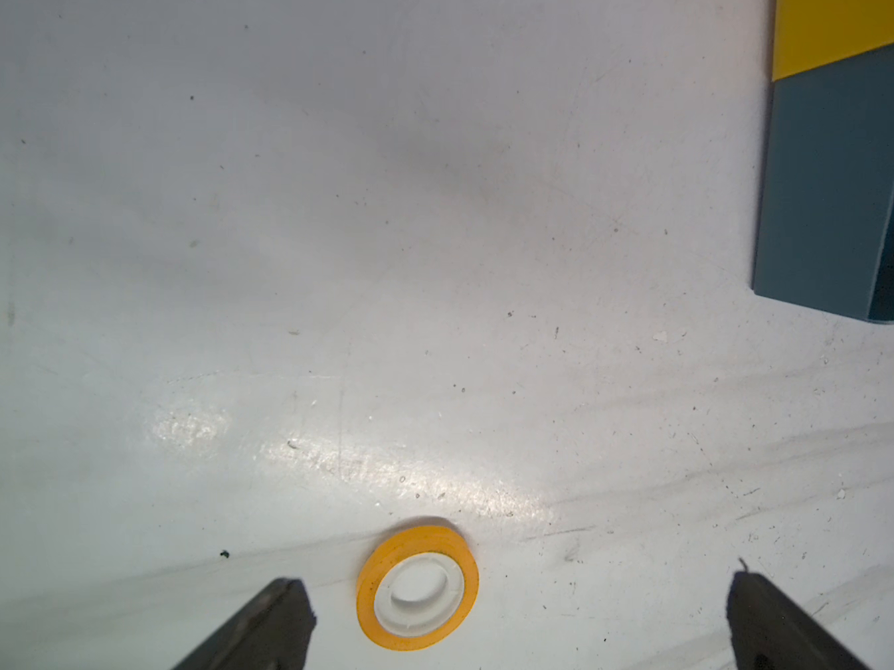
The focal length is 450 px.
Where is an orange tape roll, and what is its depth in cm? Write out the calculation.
Location: (418, 577)
Edge pixels: (357, 588), (477, 588)
Size in the image = 477 − 357 = 120 px
True size ≈ 5.5 cm
Distance from the camera = focal length × true size ÷ size in the image = 450 × 5.5 ÷ 120 = 20.6 cm
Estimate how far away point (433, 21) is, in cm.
15.6
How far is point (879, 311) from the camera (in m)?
0.19
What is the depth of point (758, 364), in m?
0.26
